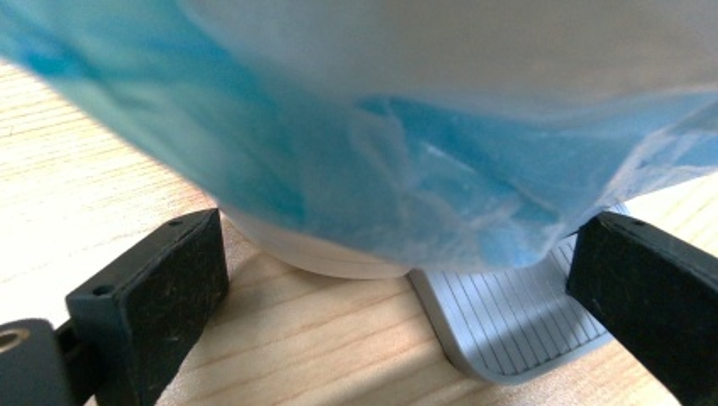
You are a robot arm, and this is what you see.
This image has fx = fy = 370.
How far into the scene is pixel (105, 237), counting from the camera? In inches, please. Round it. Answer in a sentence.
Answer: The estimated depth of pixel (105, 237) from the camera is 4 inches.
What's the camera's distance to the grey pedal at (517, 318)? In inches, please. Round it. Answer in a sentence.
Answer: From the viewpoint of this photo, the grey pedal at (517, 318) is 4 inches away.
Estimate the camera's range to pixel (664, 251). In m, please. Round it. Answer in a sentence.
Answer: The z-distance from the camera to pixel (664, 251) is 0.07 metres.
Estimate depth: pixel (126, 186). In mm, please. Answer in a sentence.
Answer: Relative to the camera, pixel (126, 186) sits at a depth of 110 millimetres.
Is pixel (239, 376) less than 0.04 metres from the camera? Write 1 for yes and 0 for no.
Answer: 0
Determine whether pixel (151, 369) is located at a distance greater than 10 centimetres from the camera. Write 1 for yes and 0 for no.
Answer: 0
